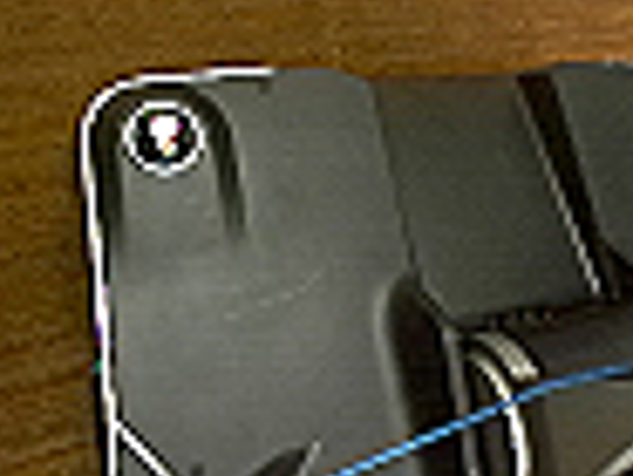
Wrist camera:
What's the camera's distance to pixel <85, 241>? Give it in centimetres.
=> Approximately 51.0 cm.
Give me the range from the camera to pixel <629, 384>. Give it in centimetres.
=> I'd estimate 32.0 cm.
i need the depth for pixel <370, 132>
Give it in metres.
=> 0.506 m.
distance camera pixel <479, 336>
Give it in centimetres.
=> Roughly 42.4 cm.
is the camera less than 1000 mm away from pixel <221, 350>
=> yes
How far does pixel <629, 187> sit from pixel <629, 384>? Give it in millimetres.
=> 293 mm or so.
